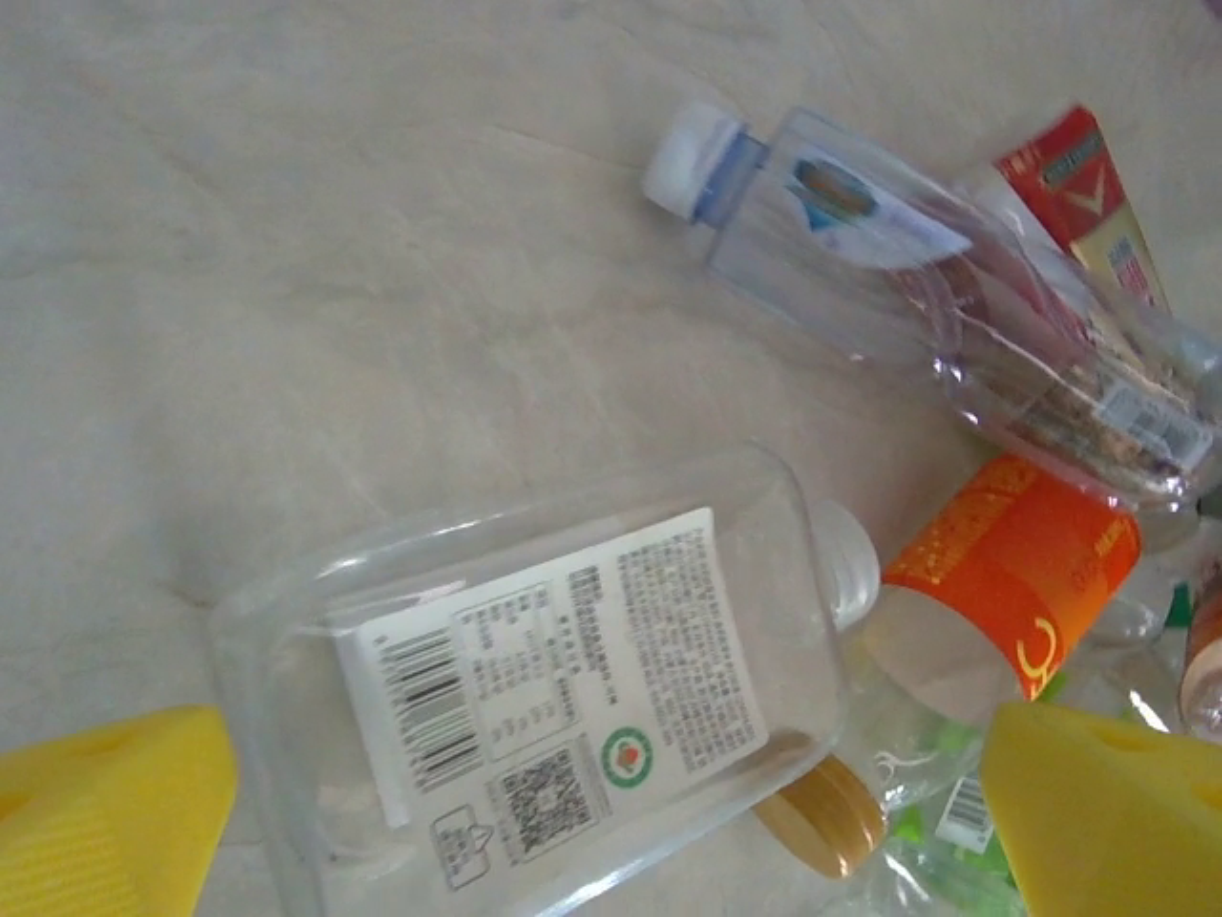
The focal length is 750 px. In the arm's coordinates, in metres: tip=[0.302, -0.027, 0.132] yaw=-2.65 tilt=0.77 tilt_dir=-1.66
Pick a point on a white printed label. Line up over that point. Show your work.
White printed label: pixel (556, 709)
Spot straight below the gripper: (453, 686)
Offset right in the image: about 0.023 m
Offset up in the image: about -0.006 m
Image right, in the arm's axes = (cos(yaw), sin(yaw)) = (cos(-2.65), sin(-2.65)) = (-0.882, -0.472)
Image up, in the arm's axes = (-sin(yaw), cos(yaw)) = (0.472, -0.882)
Move = offset right * image right + offset up * image up = 0.023 * (-0.882, -0.472) + (-0.006) * (0.472, -0.882) = (-0.023, -0.006) m
Target = tip + move = (0.302, -0.027) + (-0.023, -0.006) = (0.279, -0.033) m
Length of the move = sqrt((-0.023)^2 + (-0.006)^2) = 0.024 m
Lined up to begin with (within 0.02 m)? 0.024 >= 0.02, so no
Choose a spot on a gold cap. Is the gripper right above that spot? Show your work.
Gold cap: pixel (821, 812)
Spot straight below the gripper: (453, 686)
Offset right in the image: about 0.104 m
Offset up in the image: about -0.041 m
Image right, in the arm's axes = (cos(yaw), sin(yaw)) = (cos(-2.65), sin(-2.65)) = (-0.882, -0.472)
Image up, in the arm's axes = (-sin(yaw), cos(yaw)) = (0.472, -0.882)
Move = offset right * image right + offset up * image up = 0.104 * (-0.882, -0.472) + (-0.041) * (0.472, -0.882) = (-0.111, -0.013) m
Target = tip + move = (0.302, -0.027) + (-0.111, -0.013) = (0.191, -0.040) m
Length of the move = sqrt((-0.111)^2 + (-0.013)^2) = 0.112 m
Lined up (within 0.02 m)? 0.112 >= 0.02, so no
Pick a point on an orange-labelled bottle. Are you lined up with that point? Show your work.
Orange-labelled bottle: pixel (1003, 575)
Spot straight below the gripper: (453, 686)
Offset right in the image: about 0.166 m
Offset up in the image: about 0.021 m
Image right, in the arm's axes = (cos(yaw), sin(yaw)) = (cos(-2.65), sin(-2.65)) = (-0.882, -0.472)
Image up, in the arm's axes = (-sin(yaw), cos(yaw)) = (0.472, -0.882)
Move = offset right * image right + offset up * image up = 0.166 * (-0.882, -0.472) + 0.021 * (0.472, -0.882) = (-0.137, -0.097) m
Target = tip + move = (0.302, -0.027) + (-0.137, -0.097) = (0.165, -0.124) m
Length of the move = sqrt((-0.137)^2 + (-0.097)^2) = 0.168 m
Lined up (within 0.02 m)? 0.168 >= 0.02, so no
